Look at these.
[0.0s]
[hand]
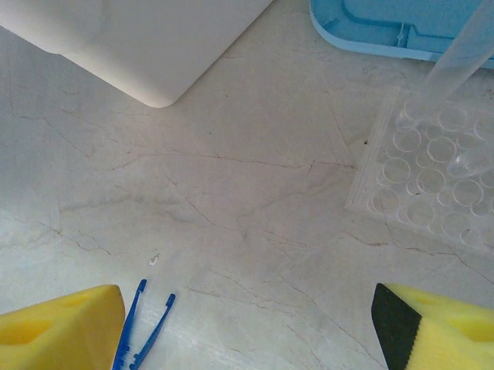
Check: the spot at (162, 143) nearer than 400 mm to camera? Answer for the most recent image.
Yep
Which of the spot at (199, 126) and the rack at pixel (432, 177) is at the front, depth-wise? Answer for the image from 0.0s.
The rack at pixel (432, 177)
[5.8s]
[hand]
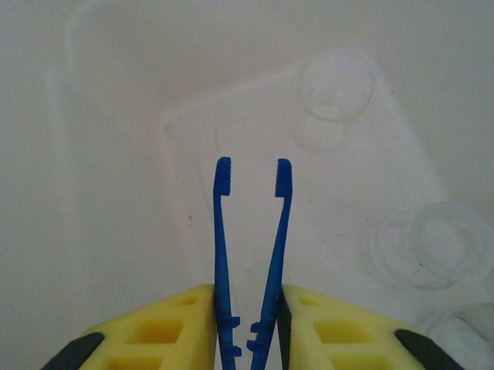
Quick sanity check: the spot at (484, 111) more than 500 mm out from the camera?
Nope
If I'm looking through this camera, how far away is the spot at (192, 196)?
233 mm
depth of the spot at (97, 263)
165 mm
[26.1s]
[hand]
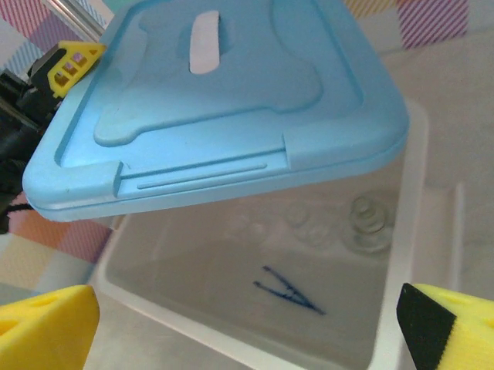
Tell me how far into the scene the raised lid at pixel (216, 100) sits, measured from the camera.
203 mm
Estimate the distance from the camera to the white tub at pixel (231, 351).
226 mm
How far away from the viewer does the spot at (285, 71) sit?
206 mm
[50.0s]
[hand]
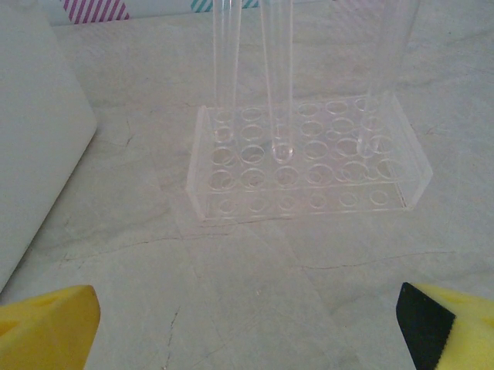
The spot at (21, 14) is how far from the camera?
178 mm
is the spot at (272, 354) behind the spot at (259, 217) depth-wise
Nope
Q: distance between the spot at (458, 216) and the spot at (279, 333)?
126 mm
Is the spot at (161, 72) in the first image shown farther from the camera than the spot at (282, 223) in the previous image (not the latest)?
Nope
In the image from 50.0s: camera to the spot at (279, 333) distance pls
151 mm
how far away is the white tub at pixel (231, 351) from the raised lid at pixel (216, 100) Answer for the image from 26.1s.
183 mm
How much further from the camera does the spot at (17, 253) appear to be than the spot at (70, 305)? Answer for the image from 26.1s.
509 mm
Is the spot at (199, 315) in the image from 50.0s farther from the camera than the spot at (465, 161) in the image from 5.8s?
Nope
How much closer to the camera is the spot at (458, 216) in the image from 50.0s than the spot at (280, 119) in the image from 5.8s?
65 mm
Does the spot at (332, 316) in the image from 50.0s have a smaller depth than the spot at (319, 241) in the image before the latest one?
Yep
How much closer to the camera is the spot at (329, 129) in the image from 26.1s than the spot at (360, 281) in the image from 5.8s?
44 mm
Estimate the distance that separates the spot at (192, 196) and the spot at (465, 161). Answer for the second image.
202 mm
